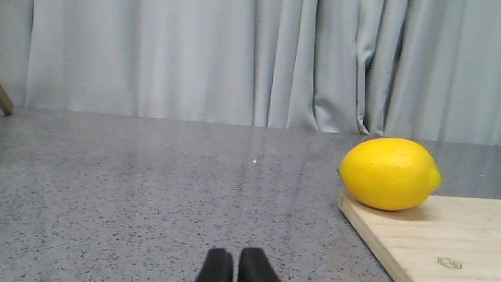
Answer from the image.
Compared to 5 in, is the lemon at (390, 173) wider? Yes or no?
no
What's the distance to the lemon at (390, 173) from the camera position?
~391 mm
